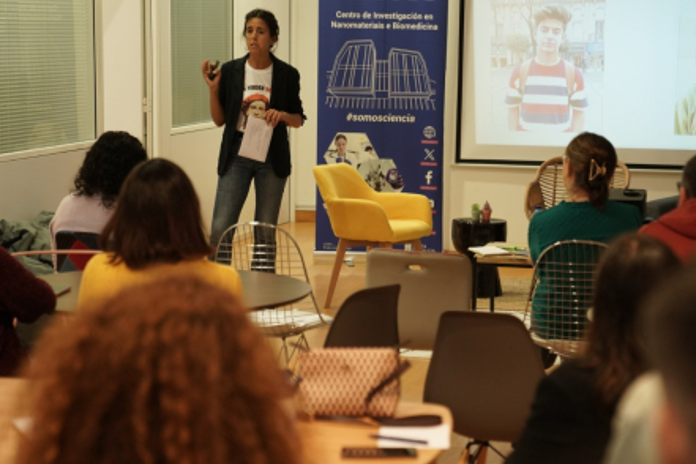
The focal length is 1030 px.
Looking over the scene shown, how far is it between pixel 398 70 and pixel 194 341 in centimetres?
707

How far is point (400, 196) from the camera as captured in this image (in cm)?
753

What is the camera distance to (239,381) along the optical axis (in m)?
1.28

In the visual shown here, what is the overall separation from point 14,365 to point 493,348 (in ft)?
4.94

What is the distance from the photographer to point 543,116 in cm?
832

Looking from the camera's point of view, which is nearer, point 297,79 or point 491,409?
point 491,409

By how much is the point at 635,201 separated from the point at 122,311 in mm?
4833

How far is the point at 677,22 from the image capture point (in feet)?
26.8

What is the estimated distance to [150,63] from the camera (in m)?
8.52

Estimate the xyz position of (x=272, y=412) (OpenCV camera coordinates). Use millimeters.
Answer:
(-96, 229, 1314)

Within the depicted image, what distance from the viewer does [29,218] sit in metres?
7.08

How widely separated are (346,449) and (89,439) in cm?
116

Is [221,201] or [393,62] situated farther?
[393,62]

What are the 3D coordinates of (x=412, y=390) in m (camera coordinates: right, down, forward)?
(0.33, 0.82, 5.32)

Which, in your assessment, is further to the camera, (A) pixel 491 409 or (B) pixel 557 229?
(B) pixel 557 229

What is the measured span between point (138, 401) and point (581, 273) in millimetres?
3415

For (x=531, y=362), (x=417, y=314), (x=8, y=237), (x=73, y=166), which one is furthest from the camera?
(x=73, y=166)

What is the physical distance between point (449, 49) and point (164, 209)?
5.81 metres

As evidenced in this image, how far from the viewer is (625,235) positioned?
82.0 inches

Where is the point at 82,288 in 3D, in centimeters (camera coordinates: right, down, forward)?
(-79, 17, 312)

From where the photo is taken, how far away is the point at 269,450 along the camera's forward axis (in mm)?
1304

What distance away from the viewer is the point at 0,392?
273cm

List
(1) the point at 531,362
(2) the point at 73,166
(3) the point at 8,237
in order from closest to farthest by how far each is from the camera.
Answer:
(1) the point at 531,362 < (3) the point at 8,237 < (2) the point at 73,166
